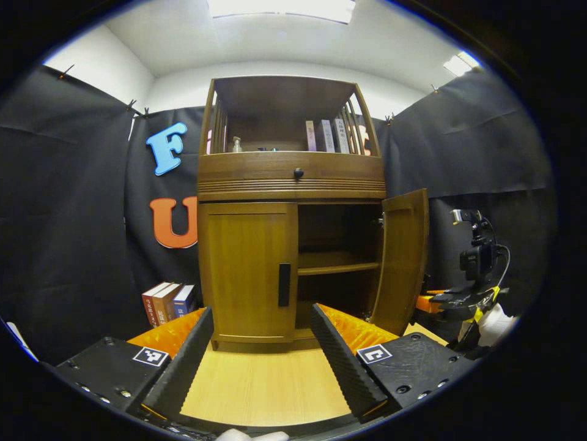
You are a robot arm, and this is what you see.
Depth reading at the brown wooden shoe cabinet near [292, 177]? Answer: roughly 511 millimeters
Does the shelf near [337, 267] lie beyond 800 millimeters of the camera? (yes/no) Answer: no
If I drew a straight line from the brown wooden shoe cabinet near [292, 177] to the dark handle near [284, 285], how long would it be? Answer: roughly 329 millimeters
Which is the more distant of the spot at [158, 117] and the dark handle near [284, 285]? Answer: the spot at [158, 117]
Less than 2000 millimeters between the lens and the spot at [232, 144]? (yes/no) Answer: yes
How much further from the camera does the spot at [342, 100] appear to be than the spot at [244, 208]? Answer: roughly 193 millimeters
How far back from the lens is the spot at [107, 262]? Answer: roughly 570 millimeters
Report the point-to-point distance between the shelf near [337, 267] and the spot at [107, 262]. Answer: roughly 974 millimeters
